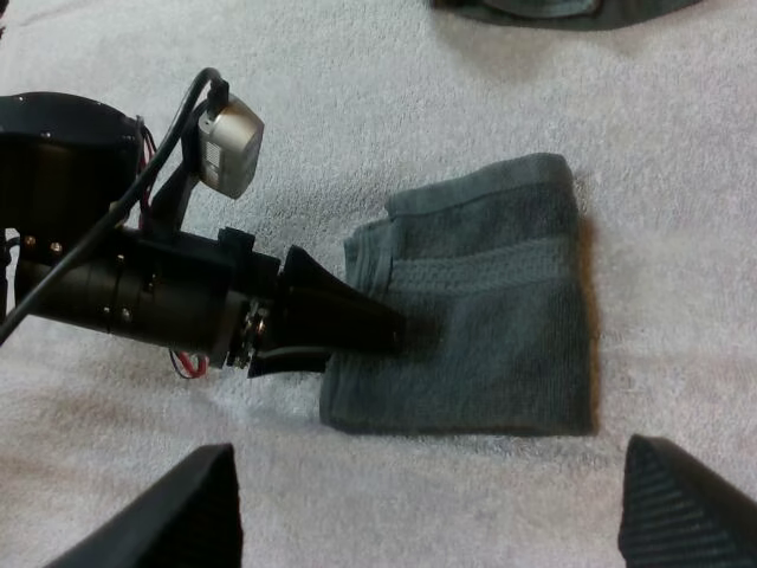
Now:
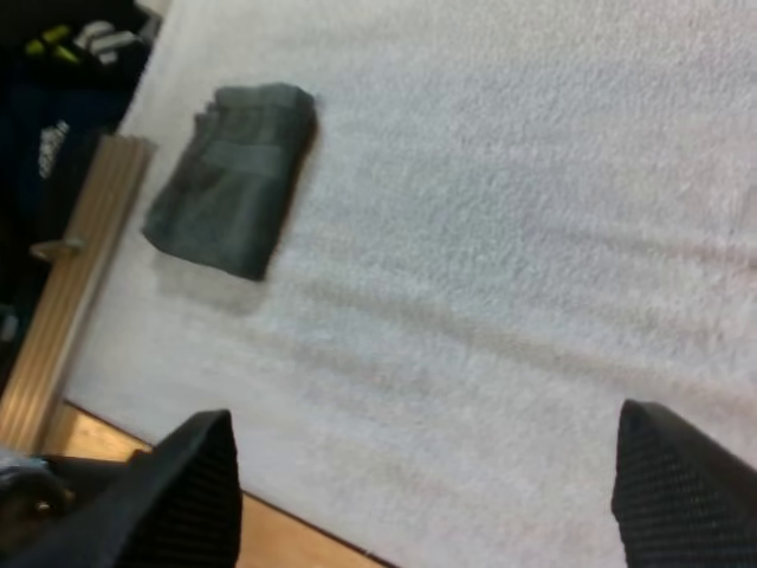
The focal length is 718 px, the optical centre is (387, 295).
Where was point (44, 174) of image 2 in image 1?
out of view
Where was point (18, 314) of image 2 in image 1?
out of view
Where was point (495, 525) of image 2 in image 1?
out of view
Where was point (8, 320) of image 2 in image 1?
out of view
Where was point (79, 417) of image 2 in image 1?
out of view
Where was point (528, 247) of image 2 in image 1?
hidden
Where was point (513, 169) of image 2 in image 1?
hidden
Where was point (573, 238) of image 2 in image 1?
hidden
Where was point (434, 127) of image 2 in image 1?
hidden
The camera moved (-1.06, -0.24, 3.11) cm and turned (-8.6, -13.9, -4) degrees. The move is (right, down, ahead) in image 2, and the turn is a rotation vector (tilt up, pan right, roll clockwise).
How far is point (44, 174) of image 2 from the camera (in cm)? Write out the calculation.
In image 1: out of view, so can't triangulate
Estimated depth ≈ 116.2 cm
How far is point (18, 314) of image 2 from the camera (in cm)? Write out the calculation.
In image 1: out of view, so can't triangulate
Estimated depth ≈ 123.2 cm
